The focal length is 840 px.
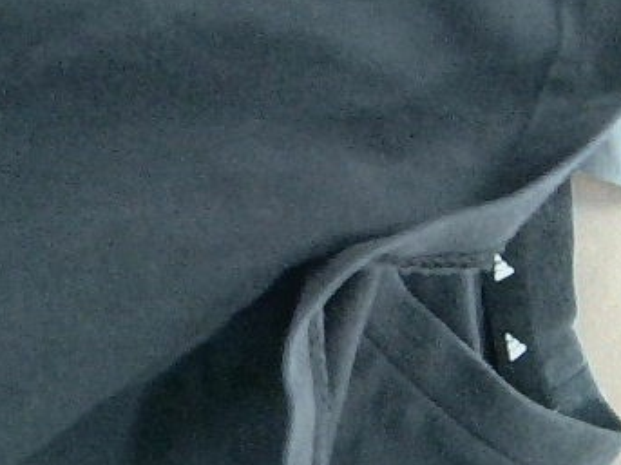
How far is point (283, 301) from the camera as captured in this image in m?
0.164

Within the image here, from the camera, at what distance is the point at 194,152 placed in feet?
0.500

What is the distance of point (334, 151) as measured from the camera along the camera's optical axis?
0.163 metres

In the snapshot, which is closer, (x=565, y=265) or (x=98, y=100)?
(x=98, y=100)

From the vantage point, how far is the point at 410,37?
167 mm

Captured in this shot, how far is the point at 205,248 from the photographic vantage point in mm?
152

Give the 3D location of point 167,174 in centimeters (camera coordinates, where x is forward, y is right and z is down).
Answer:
(15.0, -2.6, -1.0)

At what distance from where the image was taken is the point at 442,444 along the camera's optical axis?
0.188 meters

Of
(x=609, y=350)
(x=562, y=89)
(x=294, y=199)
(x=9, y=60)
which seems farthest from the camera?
(x=609, y=350)

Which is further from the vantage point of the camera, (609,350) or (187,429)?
(609,350)

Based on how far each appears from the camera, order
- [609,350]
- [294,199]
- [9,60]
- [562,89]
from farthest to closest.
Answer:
[609,350], [562,89], [294,199], [9,60]

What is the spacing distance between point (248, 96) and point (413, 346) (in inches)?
2.64

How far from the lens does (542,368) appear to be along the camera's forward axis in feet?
0.642

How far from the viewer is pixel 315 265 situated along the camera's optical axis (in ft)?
0.536

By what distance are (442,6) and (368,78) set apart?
0.074 ft

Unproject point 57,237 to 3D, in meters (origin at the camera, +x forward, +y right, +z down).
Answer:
(0.143, -0.044, 0.001)

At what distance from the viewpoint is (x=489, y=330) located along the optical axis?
195 mm

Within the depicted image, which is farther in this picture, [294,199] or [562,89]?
[562,89]

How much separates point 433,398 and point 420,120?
0.203 ft

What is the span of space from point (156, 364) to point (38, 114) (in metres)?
0.051

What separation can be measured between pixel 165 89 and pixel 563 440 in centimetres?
11.7

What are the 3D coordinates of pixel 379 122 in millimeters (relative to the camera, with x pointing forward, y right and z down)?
(166, 14, -22)

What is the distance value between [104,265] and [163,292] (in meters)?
0.012
